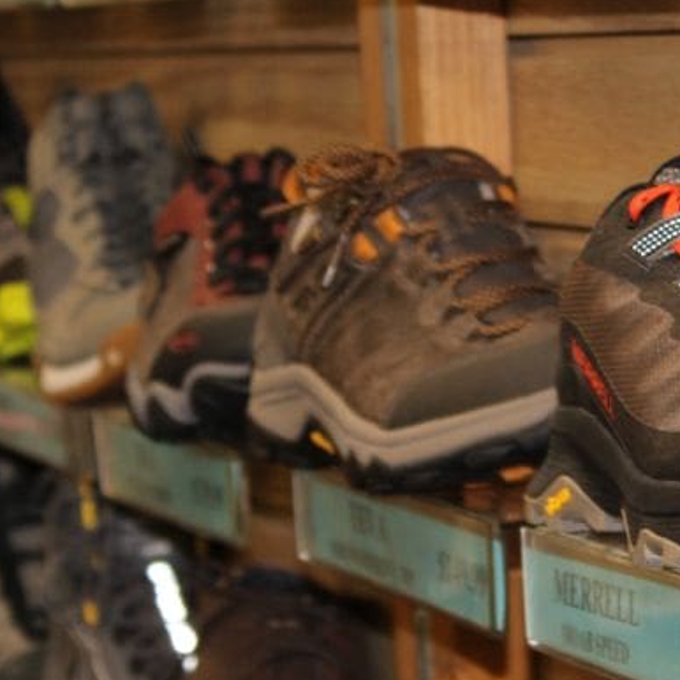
I need the width of the gray hiking boot at (407, 321). [mm]

112 millimetres

Please tell me the depth of the gray hiking boot at (407, 321) as seen from the camera. [mm]

1176 millimetres

